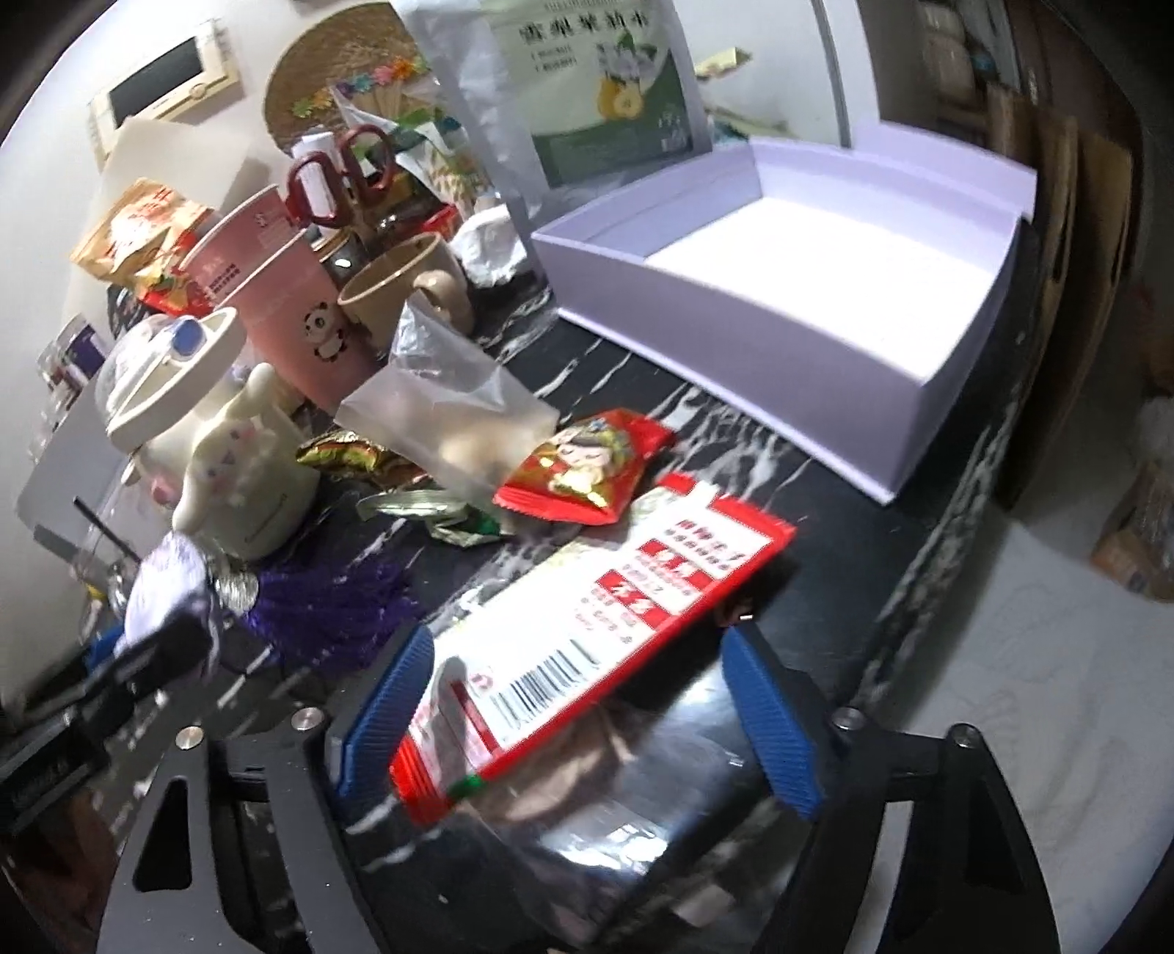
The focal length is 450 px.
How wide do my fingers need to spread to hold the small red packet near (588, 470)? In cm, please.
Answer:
3.8 centimeters
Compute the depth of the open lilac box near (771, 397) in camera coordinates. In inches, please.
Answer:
6.5 inches
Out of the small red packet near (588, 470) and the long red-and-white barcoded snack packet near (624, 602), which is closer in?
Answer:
the long red-and-white barcoded snack packet
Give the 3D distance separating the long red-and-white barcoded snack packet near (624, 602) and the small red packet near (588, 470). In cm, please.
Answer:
4.8 centimeters
